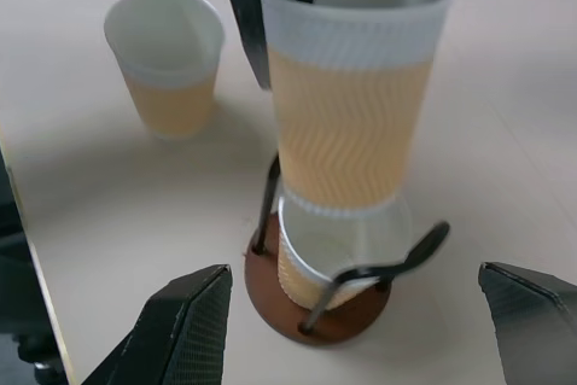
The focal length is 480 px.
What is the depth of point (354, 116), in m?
0.162
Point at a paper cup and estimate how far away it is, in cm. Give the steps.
Position in the image: (163, 30)
Endpoints: (125, 79), (224, 37)
Size in pixels = √((224 - 125)² + (79 - 37)²) = 108 px
Actual size ≈ 6.8 cm
Distance from the camera = focal length · actual size / size in pixels = 480 · 6.8 / 108 = 30.2 cm
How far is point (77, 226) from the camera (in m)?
0.321
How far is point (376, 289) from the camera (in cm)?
32.8
